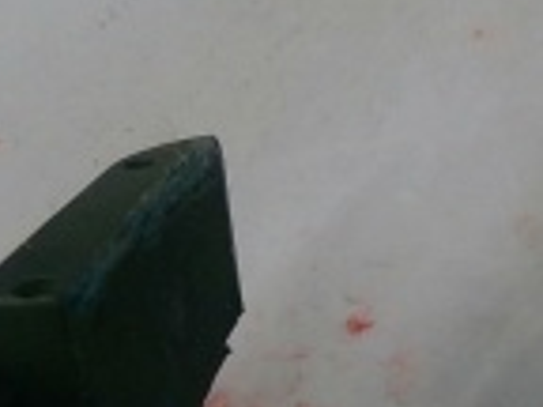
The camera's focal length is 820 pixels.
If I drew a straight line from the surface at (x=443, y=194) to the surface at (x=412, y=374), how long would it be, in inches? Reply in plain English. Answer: The surface at (x=443, y=194) and the surface at (x=412, y=374) are 1.3 in apart.
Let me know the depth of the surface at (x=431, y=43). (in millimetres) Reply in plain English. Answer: Relative to the camera, the surface at (x=431, y=43) sits at a depth of 165 mm.
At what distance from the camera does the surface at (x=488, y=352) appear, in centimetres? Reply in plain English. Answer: The surface at (x=488, y=352) is at a depth of 12.6 cm.
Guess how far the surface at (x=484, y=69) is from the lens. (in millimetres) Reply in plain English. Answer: The camera sees the surface at (x=484, y=69) at a depth of 156 mm.
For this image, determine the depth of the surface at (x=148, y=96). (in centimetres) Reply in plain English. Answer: From the lens, the surface at (x=148, y=96) is about 18.8 cm away.
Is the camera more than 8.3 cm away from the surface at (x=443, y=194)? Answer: Yep
